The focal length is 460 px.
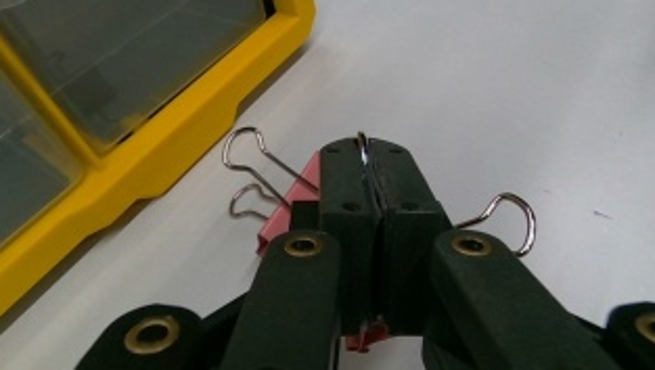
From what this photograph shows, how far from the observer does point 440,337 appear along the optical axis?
0.269 ft

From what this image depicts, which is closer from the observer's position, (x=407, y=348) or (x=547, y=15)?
(x=407, y=348)

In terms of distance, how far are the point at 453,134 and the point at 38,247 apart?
16.9 centimetres

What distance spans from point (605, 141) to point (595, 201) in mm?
32

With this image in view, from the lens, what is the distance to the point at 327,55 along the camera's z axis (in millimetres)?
249

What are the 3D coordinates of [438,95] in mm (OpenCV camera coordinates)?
(52, -42, 213)

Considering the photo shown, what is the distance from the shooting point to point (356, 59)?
24.1 cm

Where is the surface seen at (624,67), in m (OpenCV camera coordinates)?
(0.134, -0.053, 0.202)

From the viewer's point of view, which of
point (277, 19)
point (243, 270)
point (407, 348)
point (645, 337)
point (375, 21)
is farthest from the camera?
point (375, 21)

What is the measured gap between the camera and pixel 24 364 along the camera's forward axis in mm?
162

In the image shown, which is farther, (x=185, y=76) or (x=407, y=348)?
(x=185, y=76)

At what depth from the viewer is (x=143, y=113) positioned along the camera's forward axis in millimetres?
194

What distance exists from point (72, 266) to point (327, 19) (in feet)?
0.62

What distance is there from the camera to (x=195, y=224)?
18.9cm

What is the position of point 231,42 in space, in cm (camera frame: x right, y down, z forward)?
(-4.7, -7.0, 22.1)

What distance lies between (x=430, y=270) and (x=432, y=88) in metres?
0.15

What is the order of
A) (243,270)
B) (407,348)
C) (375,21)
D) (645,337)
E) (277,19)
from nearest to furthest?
1. (645,337)
2. (407,348)
3. (243,270)
4. (277,19)
5. (375,21)

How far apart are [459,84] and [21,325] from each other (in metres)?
0.21

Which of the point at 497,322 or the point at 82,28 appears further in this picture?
the point at 82,28

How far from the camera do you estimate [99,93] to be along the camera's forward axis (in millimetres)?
175

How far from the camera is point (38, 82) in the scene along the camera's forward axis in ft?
0.51

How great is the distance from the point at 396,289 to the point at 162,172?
140 mm

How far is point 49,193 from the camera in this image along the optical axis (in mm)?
173
